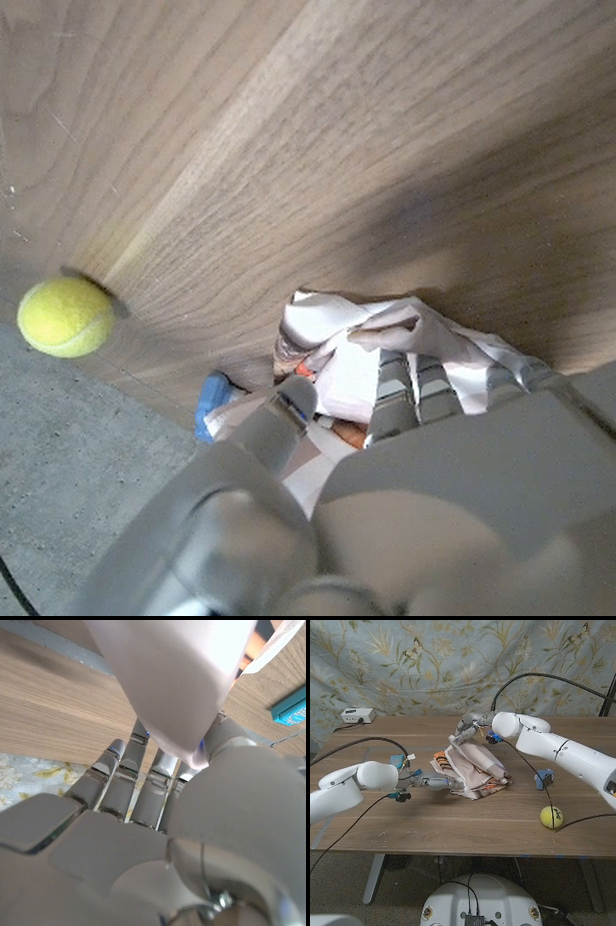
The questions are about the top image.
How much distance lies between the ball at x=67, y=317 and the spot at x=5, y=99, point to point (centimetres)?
Roughly 22.3 centimetres.

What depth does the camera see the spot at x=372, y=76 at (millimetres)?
124 millimetres from the camera.

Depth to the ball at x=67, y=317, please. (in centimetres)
Approximately 42.5 centimetres.

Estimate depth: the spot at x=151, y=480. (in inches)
That's 47.9 inches.

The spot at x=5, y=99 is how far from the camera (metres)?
It's roughly 0.245 metres from the lens.

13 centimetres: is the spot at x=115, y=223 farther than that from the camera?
Yes.

